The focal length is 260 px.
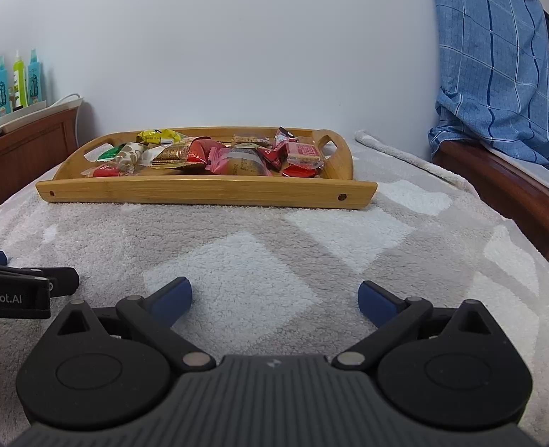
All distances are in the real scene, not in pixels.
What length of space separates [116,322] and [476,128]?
2.267 feet

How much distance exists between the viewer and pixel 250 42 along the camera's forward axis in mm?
511

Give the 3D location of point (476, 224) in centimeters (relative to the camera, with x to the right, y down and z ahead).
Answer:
(22.7, 0.3, 23.4)

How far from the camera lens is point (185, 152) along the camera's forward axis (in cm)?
25.7

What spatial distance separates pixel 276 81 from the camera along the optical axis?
22.15 inches

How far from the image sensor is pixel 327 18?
0.471 metres

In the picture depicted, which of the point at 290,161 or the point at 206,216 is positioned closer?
the point at 206,216

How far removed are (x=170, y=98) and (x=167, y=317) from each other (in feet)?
2.076

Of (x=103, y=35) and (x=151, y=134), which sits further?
(x=103, y=35)

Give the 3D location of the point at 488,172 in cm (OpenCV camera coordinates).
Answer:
(40.8, -9.5, 37.5)

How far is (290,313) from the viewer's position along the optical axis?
0.145 m

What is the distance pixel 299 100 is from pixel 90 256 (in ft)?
1.846

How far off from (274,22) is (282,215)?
52.1 cm

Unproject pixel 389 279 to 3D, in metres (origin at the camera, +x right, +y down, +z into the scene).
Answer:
(0.079, 0.039, 0.166)

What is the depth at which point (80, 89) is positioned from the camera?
0.543m

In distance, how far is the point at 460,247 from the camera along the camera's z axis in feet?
0.651

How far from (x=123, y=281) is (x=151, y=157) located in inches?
7.43

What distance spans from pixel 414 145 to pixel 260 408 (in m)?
0.741

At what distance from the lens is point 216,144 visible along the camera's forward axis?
29.6cm

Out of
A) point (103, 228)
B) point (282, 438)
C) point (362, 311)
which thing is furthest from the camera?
point (103, 228)

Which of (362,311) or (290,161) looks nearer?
(362,311)

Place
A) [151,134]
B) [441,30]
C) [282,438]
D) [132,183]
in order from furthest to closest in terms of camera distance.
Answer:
[441,30], [151,134], [132,183], [282,438]

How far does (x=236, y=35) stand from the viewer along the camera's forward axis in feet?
1.641
